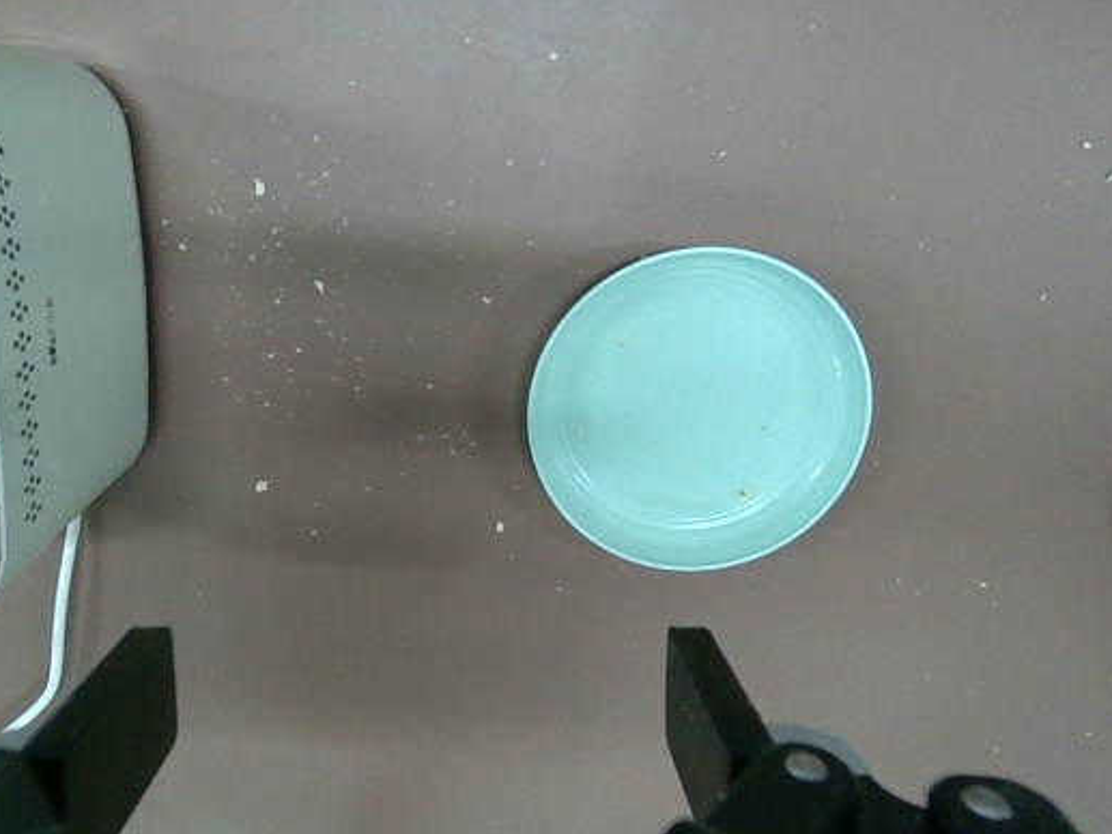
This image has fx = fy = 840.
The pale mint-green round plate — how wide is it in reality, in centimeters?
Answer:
20.1 cm
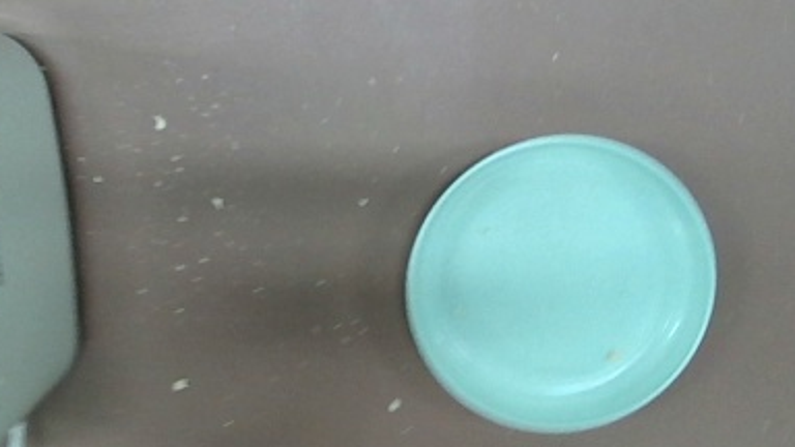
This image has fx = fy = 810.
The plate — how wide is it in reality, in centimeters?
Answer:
20.3 cm
